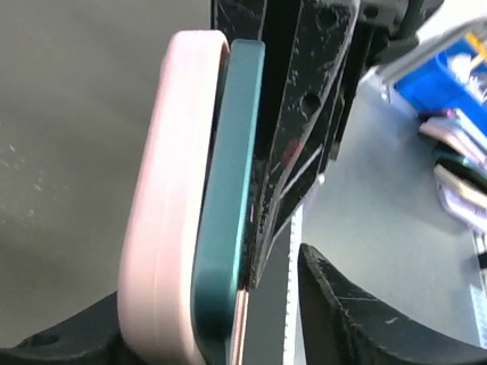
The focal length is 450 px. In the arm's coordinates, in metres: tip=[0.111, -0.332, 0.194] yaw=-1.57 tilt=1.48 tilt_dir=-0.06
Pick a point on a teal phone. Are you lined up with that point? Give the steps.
Teal phone: pixel (219, 249)
Going straight down, the gripper lands at: (68, 361)
Error right in the image ≈ -0.043 m (measured parallel to the ground, though from here the point appears right of the landing spot)
Error up in the image ≈ -0.032 m (measured parallel to the ground, though from here the point appears above the landing spot)
Image right, in the arm's axes = (cos(yaw), sin(yaw)) = (cos(-1.57), sin(-1.57)) = (0.001, -1.000)
Image up, in the arm's axes = (-sin(yaw), cos(yaw)) = (1.000, 0.001)
Move = error right × image right + error up × image up = -0.043 × (0.001, -1.000) + (-0.032) × (1.000, 0.001) = (-0.032, 0.043) m
Goal = tip + move = (0.111, -0.332) + (-0.032, 0.043) = (0.079, -0.289) m
Length of the move = √((-0.032)² + 0.043²) = 0.054 m
Lined up (within 0.02 m)? 0.054 ≥ 0.02, so no
